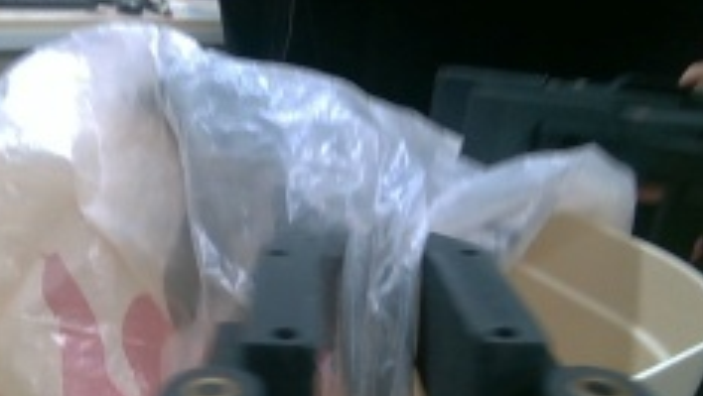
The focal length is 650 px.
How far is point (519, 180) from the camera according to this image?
17.2cm

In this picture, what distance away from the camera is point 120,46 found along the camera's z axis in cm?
18.7

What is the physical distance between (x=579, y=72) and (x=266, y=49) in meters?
0.720

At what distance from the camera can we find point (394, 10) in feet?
5.033

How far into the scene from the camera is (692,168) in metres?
0.193

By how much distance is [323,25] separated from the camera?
1.596 meters

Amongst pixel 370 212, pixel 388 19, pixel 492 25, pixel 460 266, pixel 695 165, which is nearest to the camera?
pixel 460 266

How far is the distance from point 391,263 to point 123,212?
0.267 ft

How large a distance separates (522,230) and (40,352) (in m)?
0.134

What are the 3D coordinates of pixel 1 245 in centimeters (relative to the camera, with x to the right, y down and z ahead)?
(-9.6, 1.3, 17.0)

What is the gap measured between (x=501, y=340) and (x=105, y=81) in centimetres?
14.3

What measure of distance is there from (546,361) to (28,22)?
1.613 meters

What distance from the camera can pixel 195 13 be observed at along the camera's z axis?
185.2 centimetres

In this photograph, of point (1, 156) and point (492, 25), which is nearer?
point (1, 156)

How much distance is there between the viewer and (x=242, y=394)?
0.072 m

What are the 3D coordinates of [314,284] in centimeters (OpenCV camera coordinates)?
(-0.6, 1.4, 10.0)

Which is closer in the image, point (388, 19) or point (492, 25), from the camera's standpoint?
point (492, 25)

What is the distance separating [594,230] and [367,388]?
10.3cm

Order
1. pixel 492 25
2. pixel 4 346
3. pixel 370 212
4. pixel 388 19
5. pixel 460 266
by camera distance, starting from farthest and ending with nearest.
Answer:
pixel 388 19 → pixel 492 25 → pixel 4 346 → pixel 370 212 → pixel 460 266

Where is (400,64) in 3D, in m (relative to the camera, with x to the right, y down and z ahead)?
(0.110, -0.308, 1.547)

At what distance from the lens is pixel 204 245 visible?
0.539 ft

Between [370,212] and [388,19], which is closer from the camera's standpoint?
[370,212]

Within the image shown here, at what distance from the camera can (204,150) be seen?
0.167 metres
